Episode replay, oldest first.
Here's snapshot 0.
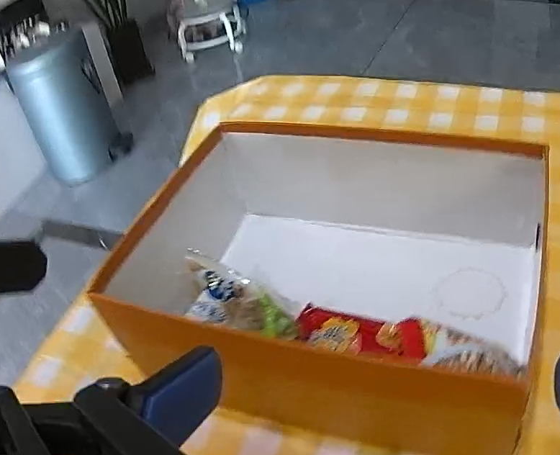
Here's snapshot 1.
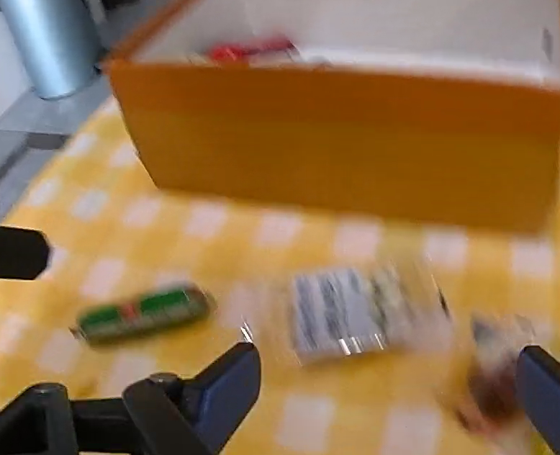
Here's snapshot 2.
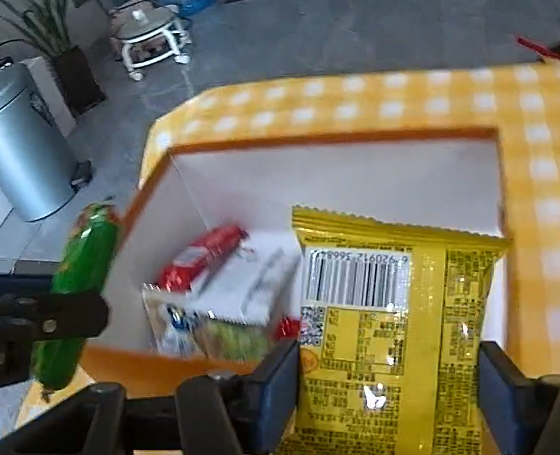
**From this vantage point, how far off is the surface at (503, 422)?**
0.1 metres.

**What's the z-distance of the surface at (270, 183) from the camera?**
0.5 metres.

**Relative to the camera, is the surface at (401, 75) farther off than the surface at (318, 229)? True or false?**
True.

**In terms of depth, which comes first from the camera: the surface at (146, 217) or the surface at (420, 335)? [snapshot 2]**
The surface at (420, 335).

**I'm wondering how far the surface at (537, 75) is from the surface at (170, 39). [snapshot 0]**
1.6 metres.

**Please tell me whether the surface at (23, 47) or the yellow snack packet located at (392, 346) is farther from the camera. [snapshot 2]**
The surface at (23, 47).

